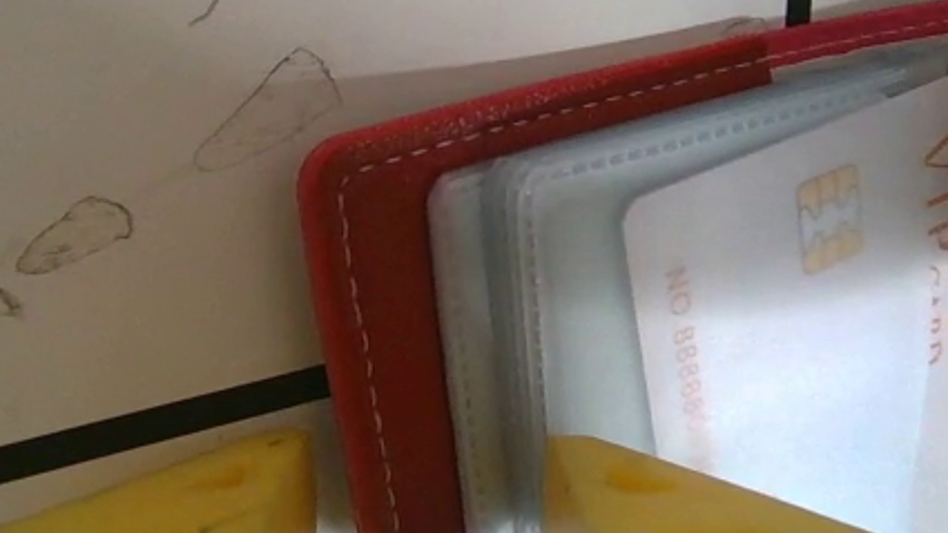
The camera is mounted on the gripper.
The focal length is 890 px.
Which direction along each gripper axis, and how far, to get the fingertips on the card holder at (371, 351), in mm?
6 to the left, 17 up and 0 forward
